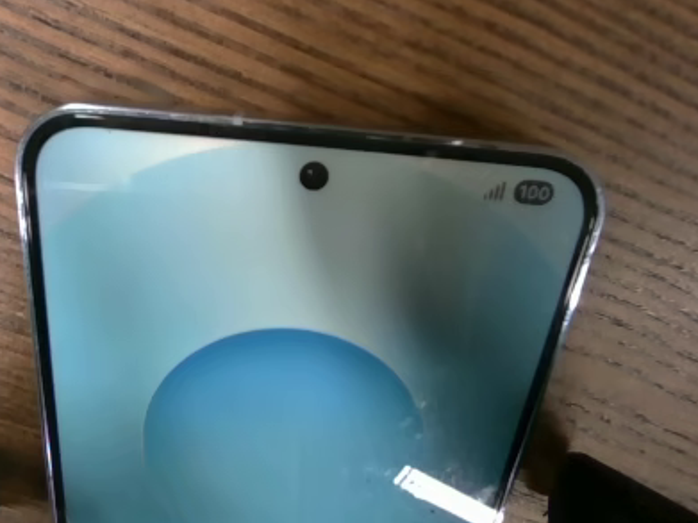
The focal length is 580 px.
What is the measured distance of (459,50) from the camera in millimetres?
73

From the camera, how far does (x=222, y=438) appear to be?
0.286 ft

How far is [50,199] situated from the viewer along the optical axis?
0.070 metres

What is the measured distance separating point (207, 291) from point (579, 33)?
5.7 cm

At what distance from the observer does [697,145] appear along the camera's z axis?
82 mm

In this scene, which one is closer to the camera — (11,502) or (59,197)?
(59,197)

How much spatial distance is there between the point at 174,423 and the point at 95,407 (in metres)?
0.012

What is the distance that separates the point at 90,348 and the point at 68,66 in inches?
1.50

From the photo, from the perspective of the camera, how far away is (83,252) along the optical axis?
2.89 inches

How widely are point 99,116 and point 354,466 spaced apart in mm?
64

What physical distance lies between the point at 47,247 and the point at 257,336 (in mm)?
31

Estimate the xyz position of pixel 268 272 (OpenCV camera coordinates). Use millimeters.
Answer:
(-11, 1, 77)

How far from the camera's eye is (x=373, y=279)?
7.9 centimetres

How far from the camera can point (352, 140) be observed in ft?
0.239

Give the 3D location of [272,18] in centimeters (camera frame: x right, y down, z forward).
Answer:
(-0.9, -2.9, 6.9)

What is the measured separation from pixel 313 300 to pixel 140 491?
0.045 meters

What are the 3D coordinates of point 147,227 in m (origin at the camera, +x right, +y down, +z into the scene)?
(-0.026, -0.004, 0.073)

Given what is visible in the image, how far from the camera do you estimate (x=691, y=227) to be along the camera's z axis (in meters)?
0.087

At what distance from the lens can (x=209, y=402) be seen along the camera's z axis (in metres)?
0.084
